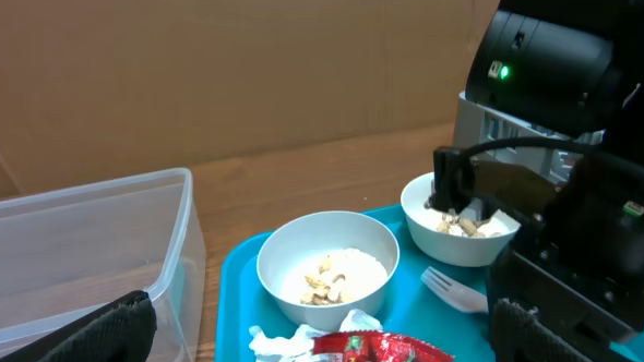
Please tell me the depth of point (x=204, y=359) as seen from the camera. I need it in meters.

It's about 0.281 meters away.

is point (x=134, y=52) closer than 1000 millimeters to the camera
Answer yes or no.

yes

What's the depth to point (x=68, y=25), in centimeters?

Estimated at 49.6 centimeters.

